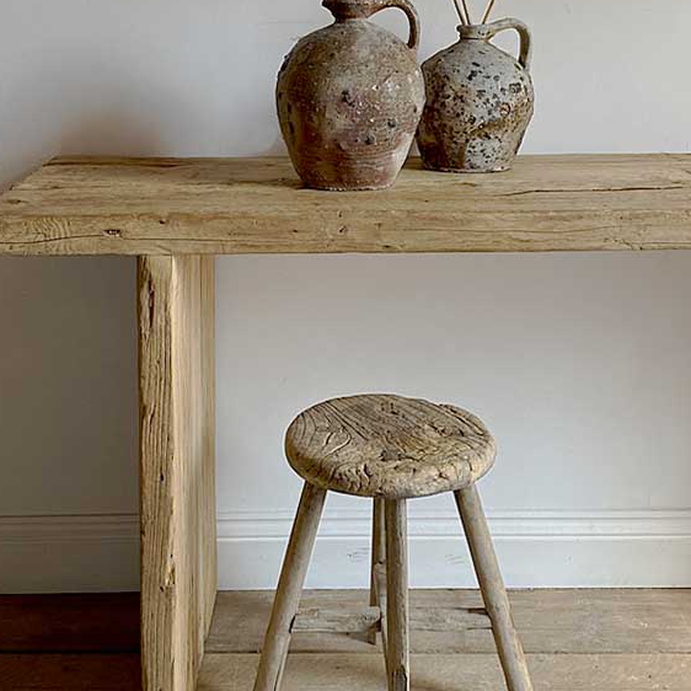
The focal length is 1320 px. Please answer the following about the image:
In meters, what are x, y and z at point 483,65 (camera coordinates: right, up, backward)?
(0.20, 0.40, -1.90)

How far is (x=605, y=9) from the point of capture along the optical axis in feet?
7.05

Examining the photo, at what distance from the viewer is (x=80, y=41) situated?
2.15 meters

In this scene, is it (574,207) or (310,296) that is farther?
(310,296)

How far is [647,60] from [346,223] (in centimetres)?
78

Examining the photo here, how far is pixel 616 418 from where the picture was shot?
7.64 feet

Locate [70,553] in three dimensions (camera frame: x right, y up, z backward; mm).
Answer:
(-485, -367, -2356)

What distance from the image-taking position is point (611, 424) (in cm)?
233

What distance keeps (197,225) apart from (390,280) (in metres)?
0.67

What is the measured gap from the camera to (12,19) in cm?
214

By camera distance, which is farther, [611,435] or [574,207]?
[611,435]

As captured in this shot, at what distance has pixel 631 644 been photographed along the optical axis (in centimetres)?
218

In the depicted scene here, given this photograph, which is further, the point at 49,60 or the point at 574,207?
the point at 49,60

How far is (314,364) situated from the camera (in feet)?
7.54

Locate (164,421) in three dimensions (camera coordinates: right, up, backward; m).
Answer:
(-0.24, -0.10, -1.75)

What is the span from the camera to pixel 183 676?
6.23 ft

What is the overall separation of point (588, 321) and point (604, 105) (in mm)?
373

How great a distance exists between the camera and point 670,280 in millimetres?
2275

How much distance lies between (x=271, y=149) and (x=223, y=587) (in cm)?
78

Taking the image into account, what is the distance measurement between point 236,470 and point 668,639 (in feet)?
2.56

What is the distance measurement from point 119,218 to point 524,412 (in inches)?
37.1
